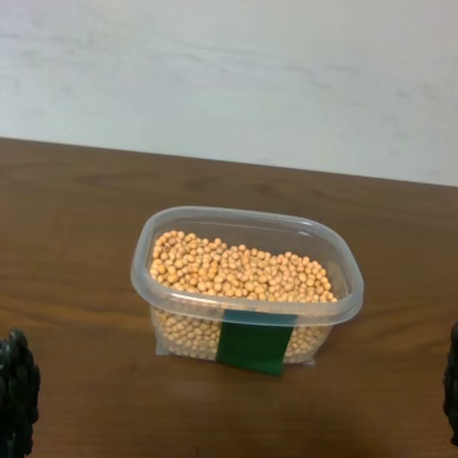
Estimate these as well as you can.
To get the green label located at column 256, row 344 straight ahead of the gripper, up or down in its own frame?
Down.
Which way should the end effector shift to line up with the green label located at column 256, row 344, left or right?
Right.
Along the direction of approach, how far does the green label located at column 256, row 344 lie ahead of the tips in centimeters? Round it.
Roughly 15cm.
